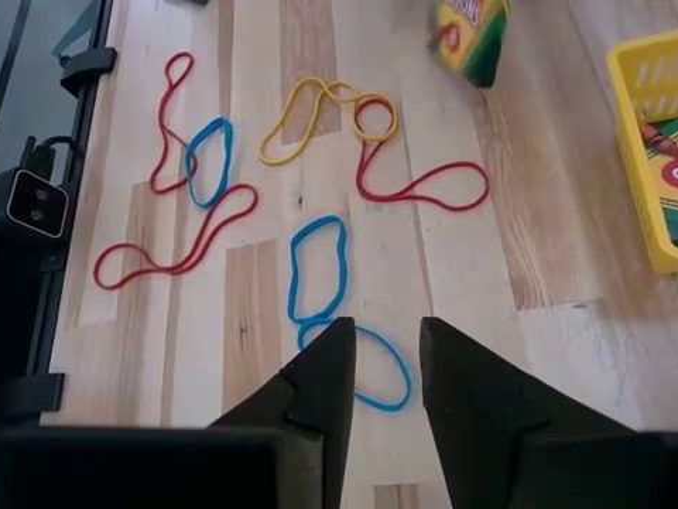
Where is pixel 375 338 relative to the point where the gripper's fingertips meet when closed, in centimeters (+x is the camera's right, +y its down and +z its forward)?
(0.9, 2.9, 15.4)

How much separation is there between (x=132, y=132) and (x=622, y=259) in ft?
1.236

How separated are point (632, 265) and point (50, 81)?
2.387 metres

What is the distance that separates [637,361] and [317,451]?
0.738ft

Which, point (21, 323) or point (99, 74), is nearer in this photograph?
point (21, 323)

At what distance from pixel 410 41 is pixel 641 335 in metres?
0.246

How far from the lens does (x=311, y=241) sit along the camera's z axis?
300 millimetres

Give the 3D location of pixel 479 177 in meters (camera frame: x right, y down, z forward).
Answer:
(0.086, -0.047, 0.280)

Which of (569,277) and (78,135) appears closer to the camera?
(569,277)

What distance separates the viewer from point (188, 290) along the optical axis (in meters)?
0.315

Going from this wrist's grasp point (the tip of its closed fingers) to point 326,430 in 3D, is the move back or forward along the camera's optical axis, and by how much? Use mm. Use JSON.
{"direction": "back", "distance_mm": 50}

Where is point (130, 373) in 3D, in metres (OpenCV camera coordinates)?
(-0.139, 0.079, 0.305)

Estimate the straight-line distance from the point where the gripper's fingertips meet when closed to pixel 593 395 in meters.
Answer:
0.165

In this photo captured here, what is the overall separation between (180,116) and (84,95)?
0.416ft

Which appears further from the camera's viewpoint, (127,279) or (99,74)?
(99,74)

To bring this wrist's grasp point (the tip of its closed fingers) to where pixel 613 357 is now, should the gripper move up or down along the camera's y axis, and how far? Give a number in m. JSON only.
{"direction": "down", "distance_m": 0.031}

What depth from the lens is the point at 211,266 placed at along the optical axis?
317 millimetres

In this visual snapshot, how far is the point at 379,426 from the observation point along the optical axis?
9.65 inches

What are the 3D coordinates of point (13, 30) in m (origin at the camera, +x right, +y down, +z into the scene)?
(-1.616, -1.112, 2.279)

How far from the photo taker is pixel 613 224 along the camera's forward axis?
246 mm

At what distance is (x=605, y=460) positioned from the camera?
0.138ft

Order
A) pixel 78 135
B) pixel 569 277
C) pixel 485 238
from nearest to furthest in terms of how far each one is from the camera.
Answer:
1. pixel 569 277
2. pixel 485 238
3. pixel 78 135

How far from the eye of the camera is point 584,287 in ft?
0.784

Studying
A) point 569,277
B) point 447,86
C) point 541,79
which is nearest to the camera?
point 569,277

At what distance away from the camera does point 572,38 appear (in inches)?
11.60

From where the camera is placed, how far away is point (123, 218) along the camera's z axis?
359 millimetres

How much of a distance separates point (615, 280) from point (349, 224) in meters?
0.153
